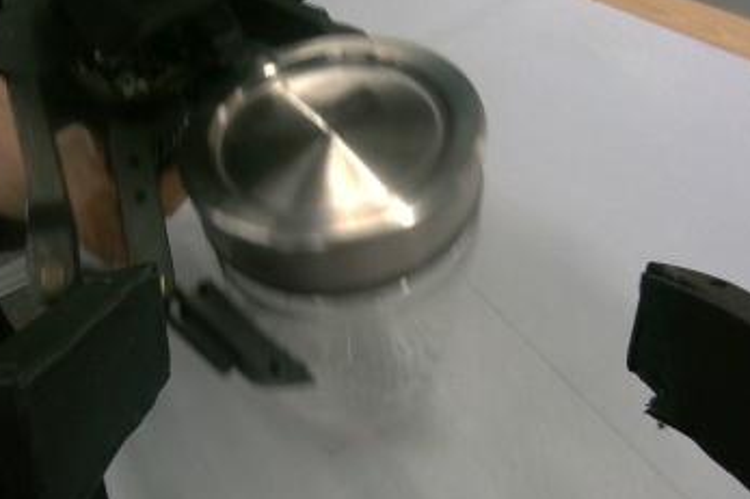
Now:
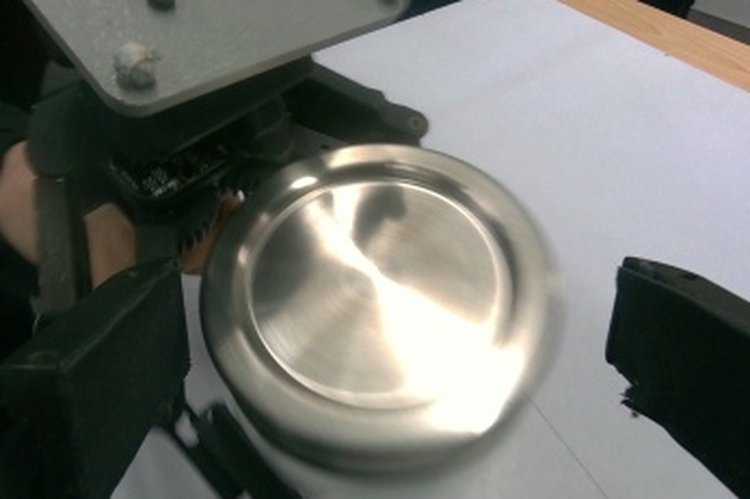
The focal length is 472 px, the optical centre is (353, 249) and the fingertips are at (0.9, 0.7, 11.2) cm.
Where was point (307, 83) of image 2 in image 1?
out of view
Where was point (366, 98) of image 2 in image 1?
[310, 15]
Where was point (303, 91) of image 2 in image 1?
[250, 9]
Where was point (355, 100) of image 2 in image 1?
[299, 16]
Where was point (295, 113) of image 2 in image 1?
[246, 28]
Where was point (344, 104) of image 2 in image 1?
[291, 21]
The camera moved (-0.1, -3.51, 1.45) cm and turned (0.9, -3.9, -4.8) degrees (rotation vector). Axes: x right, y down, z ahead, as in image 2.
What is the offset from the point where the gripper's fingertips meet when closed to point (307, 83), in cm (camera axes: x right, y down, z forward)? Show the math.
In image 1: out of view, so can't triangulate
Depth ≈ 14.0 cm
Right of the camera = (x - centre x) · depth / focal length = (307 - 353) · 14.0 / 472 = -1.4 cm
Down from the camera = (y - centre y) · depth / focal length = (83 - 249) · 14.0 / 472 = -4.9 cm
From the fingertips = (right, down, depth) - fingertips = (-1.4, -4.9, 14.0) - (0.9, 0.7, 11.2) = (-2.3, -5.6, 2.8) cm
Is that point where the fingertips would close? no
